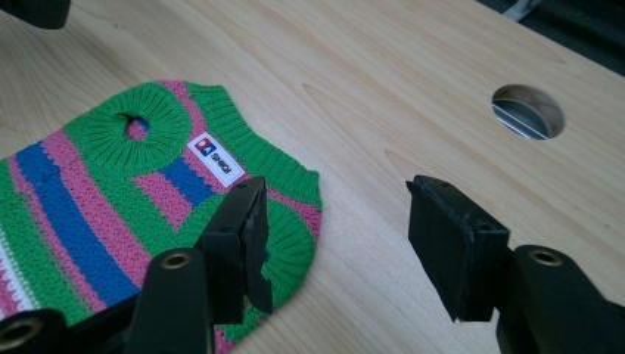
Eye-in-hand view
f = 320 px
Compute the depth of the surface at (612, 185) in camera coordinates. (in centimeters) The depth is 19.6cm.
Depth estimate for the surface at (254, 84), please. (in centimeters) It's 22.4cm away.
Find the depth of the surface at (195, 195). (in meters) The depth is 0.174m.
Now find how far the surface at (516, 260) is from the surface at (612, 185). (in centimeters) I'd say 19.3cm.
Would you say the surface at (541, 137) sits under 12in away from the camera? yes
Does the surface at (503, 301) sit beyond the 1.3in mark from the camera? yes
